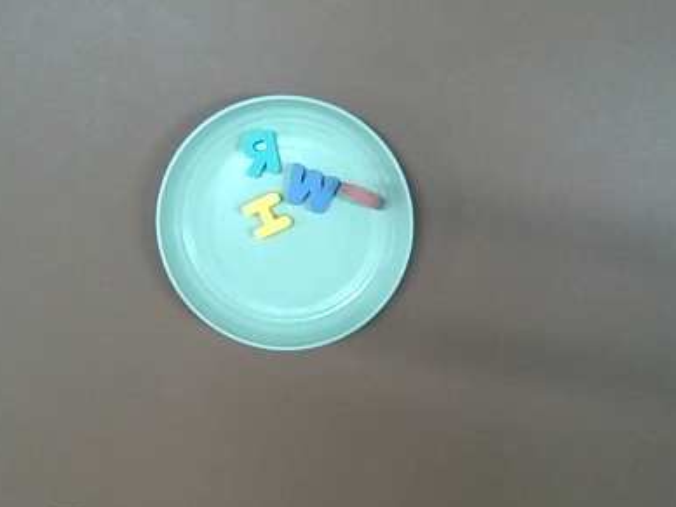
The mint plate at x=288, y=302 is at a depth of 556 mm.
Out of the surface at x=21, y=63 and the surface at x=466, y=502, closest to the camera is the surface at x=21, y=63.
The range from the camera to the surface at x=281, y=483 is 597 mm.
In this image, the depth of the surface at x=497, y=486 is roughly 605 mm.
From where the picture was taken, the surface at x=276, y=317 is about 555 mm away.
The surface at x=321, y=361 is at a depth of 575 mm.
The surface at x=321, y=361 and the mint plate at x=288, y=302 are 62 mm apart.
